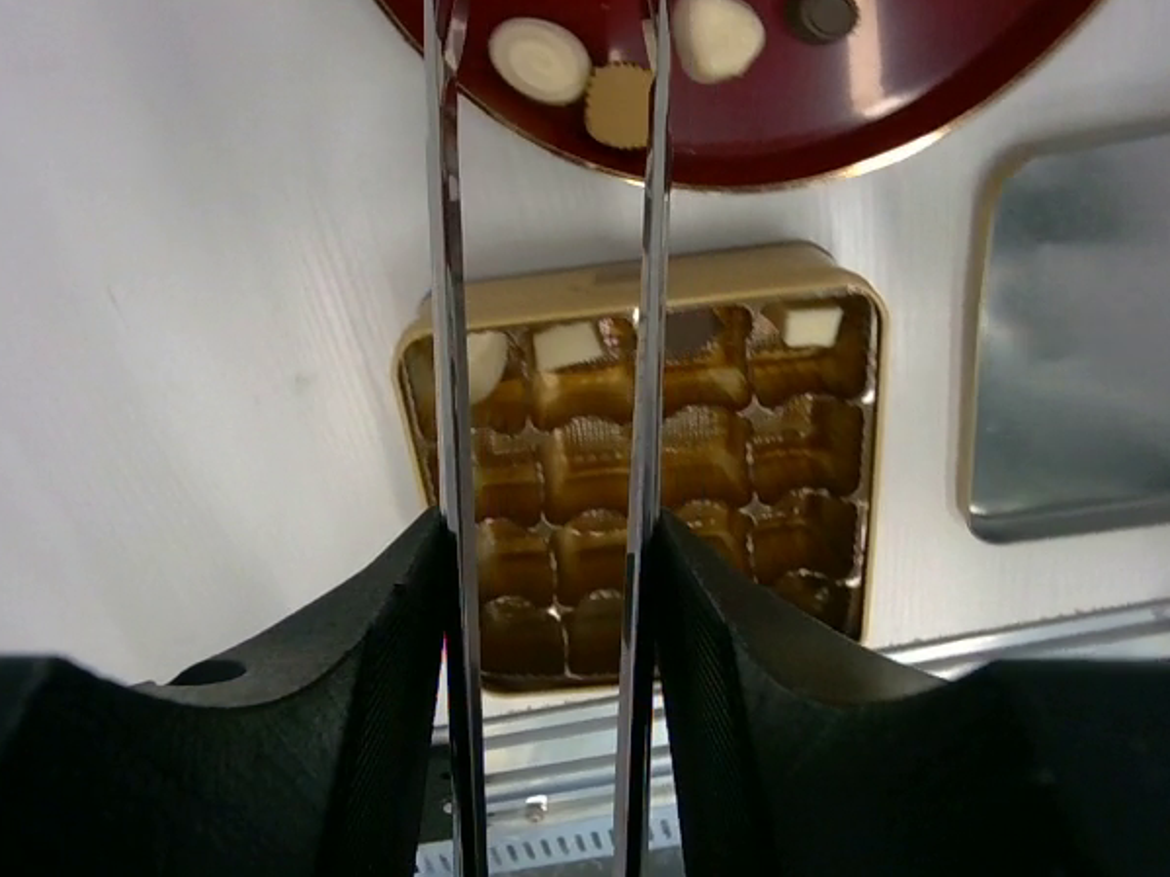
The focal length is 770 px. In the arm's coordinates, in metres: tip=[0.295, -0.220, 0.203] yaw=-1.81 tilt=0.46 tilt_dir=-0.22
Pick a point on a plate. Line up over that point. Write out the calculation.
Plate: at (948, 28)
Going straight down, the gripper lands at: (554, 327)
Offset right in the image ≈ 0.142 m
Offset up in the image ≈ 0.101 m
Image right, in the arm's axes = (cos(yaw), sin(yaw)) = (cos(-1.81), sin(-1.81)) = (-0.237, -0.972)
Image up, in the arm's axes = (-sin(yaw), cos(yaw)) = (0.972, -0.237)
Move = offset right * image right + offset up * image up = 0.142 * (-0.237, -0.972) + 0.101 * (0.972, -0.237) = (0.065, -0.162) m
Target = tip + move = (0.295, -0.220) + (0.065, -0.162) = (0.360, -0.382) m
Distance to move = sqrt(0.065^2 + (-0.162)^2) = 0.175 m
Lined up to begin with (within 0.02 m)? 0.175 >= 0.02, so no
